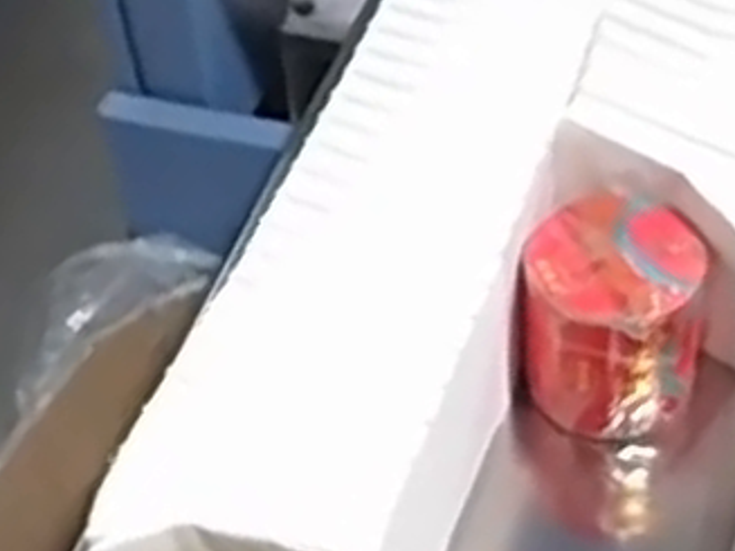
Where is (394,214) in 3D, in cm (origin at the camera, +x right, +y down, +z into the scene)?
(1.3, -2.8, 69.2)

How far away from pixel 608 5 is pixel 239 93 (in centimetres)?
38.1

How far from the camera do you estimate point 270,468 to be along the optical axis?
1.975 feet

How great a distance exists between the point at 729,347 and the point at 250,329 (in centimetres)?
25.3

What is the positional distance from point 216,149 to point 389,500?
1.774ft

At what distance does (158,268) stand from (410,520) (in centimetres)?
54.4

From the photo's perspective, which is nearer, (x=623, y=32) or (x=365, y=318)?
(x=365, y=318)

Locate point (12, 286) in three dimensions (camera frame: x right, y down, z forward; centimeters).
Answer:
(-45.3, 1.6, 199.8)

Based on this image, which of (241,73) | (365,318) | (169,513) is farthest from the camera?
(241,73)

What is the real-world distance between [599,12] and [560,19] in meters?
0.021

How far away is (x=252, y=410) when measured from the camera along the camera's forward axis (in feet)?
2.048

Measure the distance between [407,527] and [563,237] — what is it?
0.566ft

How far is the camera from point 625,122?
71.6 cm

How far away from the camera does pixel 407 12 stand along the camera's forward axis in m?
0.776

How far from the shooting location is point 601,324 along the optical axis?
0.668 m

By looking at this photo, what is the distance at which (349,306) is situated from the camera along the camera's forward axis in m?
0.660

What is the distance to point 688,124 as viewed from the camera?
2.329 feet

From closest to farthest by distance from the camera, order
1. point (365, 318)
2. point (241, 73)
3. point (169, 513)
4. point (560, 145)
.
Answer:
point (169, 513)
point (365, 318)
point (560, 145)
point (241, 73)

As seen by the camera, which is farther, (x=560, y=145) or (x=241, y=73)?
(x=241, y=73)

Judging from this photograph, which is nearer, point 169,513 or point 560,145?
point 169,513

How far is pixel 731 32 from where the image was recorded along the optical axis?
751mm

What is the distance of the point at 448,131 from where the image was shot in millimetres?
723

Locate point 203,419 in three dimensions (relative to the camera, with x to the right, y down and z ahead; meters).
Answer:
(-0.066, 0.059, 0.621)
